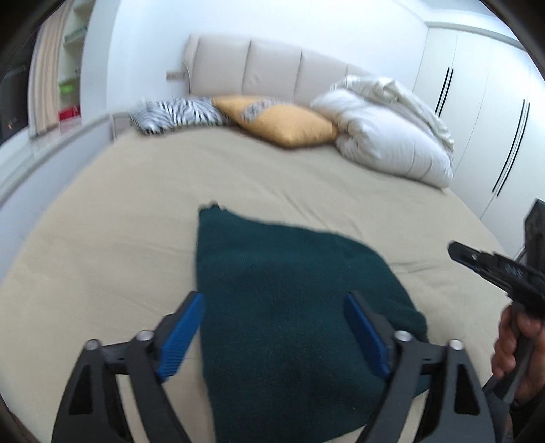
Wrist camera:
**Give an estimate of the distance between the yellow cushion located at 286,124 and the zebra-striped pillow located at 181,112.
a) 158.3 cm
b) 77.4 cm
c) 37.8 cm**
c

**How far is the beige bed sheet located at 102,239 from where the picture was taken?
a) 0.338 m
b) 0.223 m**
b

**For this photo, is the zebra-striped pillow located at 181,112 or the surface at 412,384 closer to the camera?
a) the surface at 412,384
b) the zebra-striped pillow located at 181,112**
a

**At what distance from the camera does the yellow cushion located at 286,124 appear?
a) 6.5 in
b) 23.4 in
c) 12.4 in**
b

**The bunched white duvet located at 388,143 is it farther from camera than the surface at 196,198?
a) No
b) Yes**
b

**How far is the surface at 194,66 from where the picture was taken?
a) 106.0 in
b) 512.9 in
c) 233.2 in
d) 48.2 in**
d

